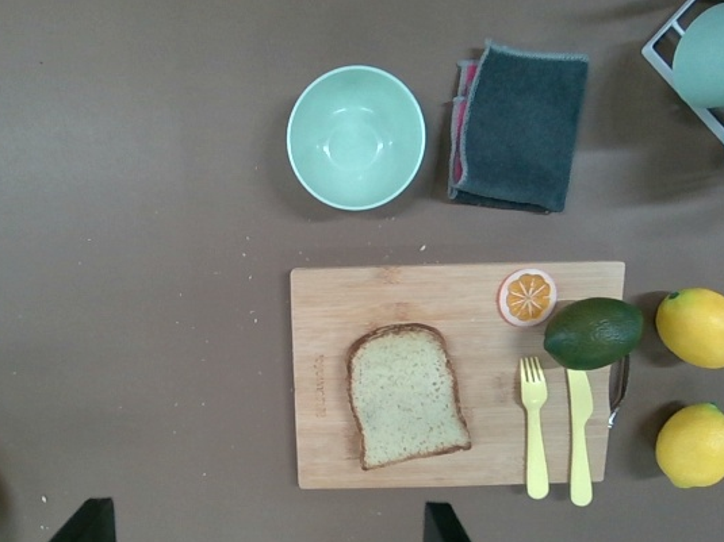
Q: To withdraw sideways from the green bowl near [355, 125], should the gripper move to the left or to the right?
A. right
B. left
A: B
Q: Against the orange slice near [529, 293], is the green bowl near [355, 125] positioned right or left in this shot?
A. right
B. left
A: B
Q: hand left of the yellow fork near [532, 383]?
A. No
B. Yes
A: B
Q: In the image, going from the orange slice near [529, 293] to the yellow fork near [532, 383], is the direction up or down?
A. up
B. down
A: B
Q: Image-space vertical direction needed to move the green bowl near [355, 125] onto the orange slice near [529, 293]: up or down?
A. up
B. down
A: B
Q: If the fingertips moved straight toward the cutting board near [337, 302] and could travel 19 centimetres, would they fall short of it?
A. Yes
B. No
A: A
